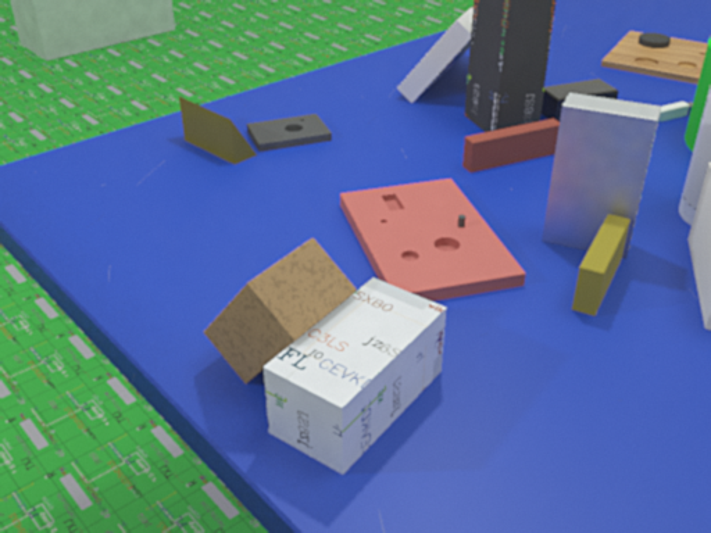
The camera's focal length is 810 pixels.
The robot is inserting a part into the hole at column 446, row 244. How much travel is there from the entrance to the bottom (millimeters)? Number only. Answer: 7
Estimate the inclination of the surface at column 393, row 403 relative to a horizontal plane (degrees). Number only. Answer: 90
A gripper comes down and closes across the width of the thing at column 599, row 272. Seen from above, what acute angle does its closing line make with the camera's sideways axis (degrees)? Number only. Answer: 28
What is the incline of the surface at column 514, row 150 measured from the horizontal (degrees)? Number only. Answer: 90
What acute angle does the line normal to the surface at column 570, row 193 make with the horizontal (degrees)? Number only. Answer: 0
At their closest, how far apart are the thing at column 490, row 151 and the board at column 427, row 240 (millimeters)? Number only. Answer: 37
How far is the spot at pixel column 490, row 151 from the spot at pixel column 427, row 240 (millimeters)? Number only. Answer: 155
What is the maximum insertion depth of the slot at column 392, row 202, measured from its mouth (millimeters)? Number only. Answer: 6
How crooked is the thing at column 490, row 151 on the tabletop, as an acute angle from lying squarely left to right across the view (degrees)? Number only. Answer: 24
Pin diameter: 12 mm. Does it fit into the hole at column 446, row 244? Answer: yes
